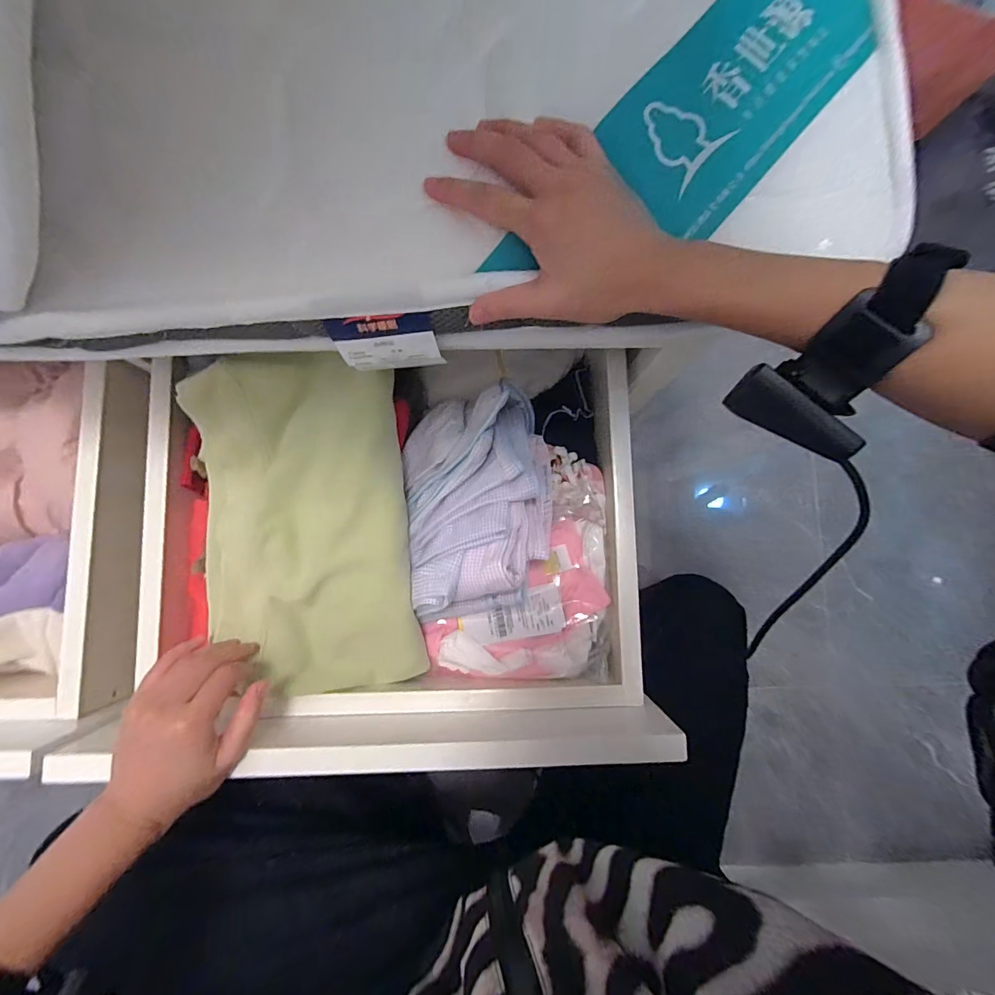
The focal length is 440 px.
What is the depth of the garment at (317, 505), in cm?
39.9
